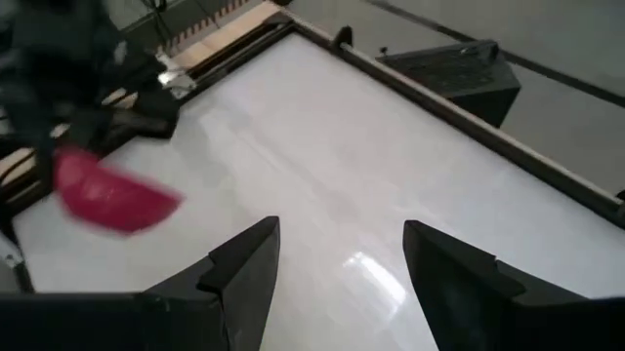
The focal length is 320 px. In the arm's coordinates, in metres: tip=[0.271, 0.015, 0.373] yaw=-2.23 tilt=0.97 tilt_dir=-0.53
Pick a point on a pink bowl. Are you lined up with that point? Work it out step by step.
Pink bowl: at (111, 199)
Going straight down, the gripper lands at: (375, 350)
Error right in the picture ≈ -0.179 m
Error up in the picture ≈ 0.073 m
Picture right, in the arm's axes = (cos(yaw), sin(yaw)) = (cos(-2.23), sin(-2.23)) = (-0.612, -0.790)
Picture up, in the arm's axes = (-sin(yaw), cos(yaw)) = (0.790, -0.612)
Move = error right × picture right + error up × picture up = -0.179 × (-0.612, -0.790) + 0.073 × (0.790, -0.612) = (0.167, 0.097) m
Target = tip + move = (0.271, 0.015) + (0.167, 0.097) = (0.438, 0.112) m
Length of the move = √(0.167² + 0.097²) = 0.193 m
Lined up (within 0.02 m)? 0.193 ≥ 0.02, so no
